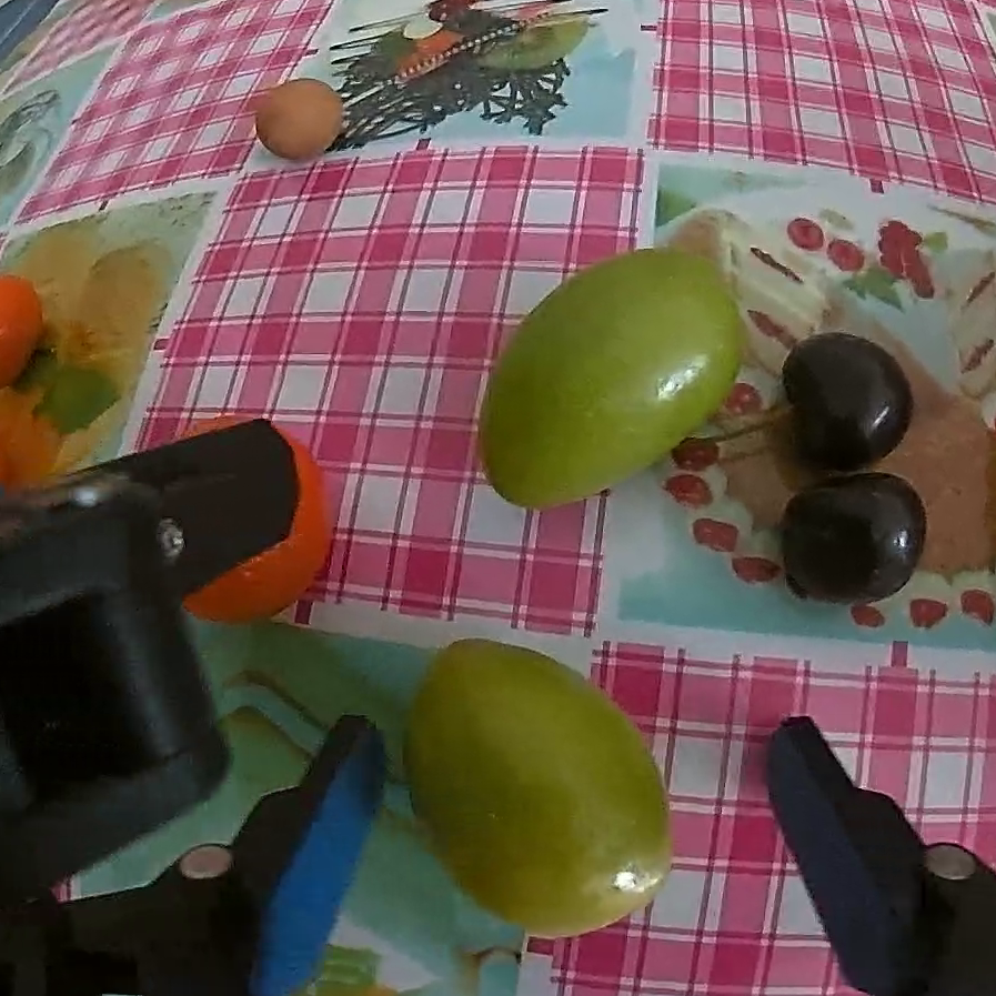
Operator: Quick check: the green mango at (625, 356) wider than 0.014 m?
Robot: Yes.
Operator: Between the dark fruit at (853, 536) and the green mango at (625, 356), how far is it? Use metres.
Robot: 0.049 m.
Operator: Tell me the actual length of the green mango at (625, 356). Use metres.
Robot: 0.052 m.
